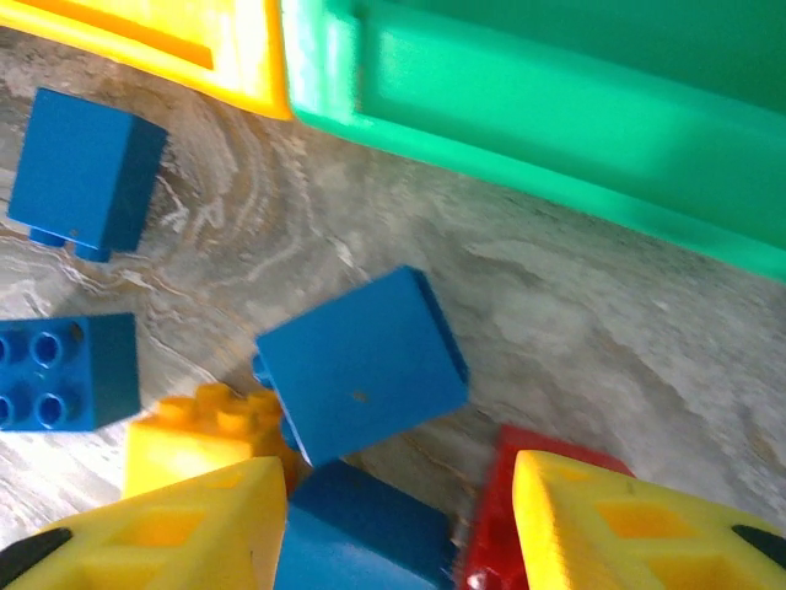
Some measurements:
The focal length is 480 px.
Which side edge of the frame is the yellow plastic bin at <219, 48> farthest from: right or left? right
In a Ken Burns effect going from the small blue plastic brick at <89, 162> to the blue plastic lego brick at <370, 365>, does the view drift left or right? right
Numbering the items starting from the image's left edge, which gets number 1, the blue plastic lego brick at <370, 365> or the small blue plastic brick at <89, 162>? the small blue plastic brick
